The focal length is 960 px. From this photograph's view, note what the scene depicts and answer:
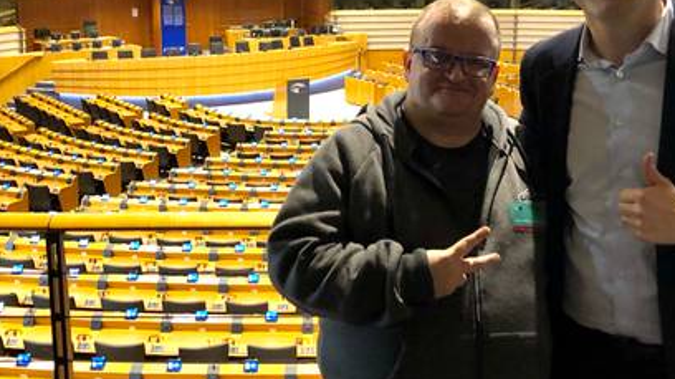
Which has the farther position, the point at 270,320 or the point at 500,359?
the point at 270,320

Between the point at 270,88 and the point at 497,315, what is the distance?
23.7m

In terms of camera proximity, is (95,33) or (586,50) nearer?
(586,50)

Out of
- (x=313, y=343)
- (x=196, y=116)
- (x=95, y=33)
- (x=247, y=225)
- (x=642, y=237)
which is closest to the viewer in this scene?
(x=642, y=237)

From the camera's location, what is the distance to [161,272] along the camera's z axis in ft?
29.7

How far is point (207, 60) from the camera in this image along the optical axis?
2438 cm

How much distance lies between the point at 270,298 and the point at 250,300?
0.27m

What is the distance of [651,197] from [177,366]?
4.66 m

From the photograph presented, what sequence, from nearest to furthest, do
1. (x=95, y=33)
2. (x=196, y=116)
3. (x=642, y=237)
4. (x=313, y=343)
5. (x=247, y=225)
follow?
(x=642, y=237) < (x=247, y=225) < (x=313, y=343) < (x=196, y=116) < (x=95, y=33)

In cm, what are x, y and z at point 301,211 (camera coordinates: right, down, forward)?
(-8, 5, 208)

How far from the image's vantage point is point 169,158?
54.6 ft

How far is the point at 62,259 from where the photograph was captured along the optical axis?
2.89 meters

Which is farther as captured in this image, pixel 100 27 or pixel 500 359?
pixel 100 27

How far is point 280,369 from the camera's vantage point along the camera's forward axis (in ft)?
20.5

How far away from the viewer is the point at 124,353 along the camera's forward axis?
664cm

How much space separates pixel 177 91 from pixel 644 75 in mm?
22826

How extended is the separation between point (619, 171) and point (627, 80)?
200mm

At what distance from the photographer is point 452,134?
215 centimetres

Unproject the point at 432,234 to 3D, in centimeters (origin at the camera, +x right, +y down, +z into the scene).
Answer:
(21, 10, 210)

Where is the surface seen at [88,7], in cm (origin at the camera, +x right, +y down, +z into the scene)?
(-735, -537, 2809)

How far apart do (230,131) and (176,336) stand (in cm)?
1164

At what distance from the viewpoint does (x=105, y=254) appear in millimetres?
9677

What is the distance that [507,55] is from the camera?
28.9 meters
